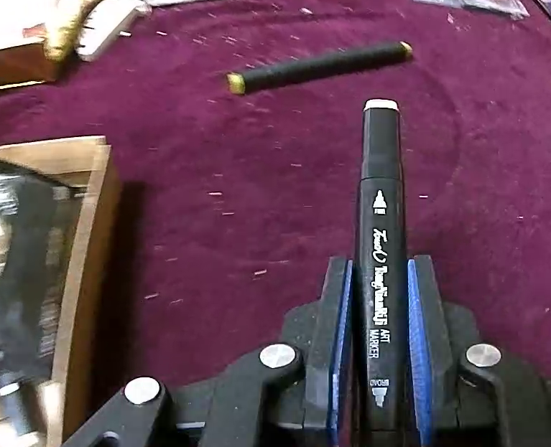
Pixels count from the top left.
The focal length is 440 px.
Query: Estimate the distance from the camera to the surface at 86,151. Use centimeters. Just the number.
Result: 23.2
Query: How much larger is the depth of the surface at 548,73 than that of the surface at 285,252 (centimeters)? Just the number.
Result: 8.4
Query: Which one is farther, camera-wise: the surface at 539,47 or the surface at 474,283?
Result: surface at 539,47
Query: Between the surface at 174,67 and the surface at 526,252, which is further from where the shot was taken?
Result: surface at 174,67
